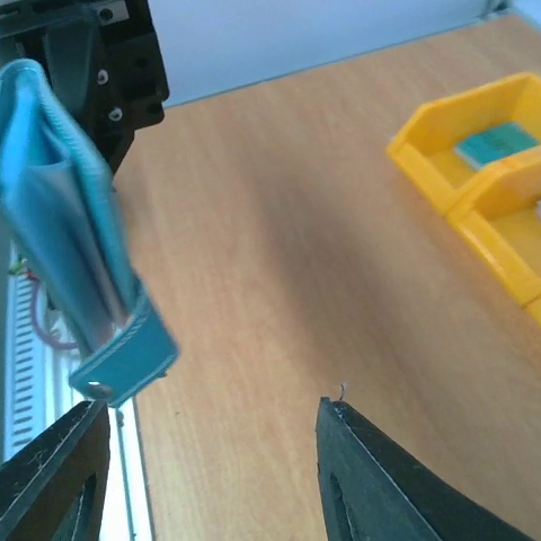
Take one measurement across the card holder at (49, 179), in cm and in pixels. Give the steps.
Real span ≈ 11.5 cm
Edges: (0, 72), (139, 389)
Span in the image = √((139 - 0)² + (389 - 72)²) = 346 px
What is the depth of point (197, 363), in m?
0.447
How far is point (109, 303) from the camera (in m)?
0.137
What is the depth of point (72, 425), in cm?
7.7
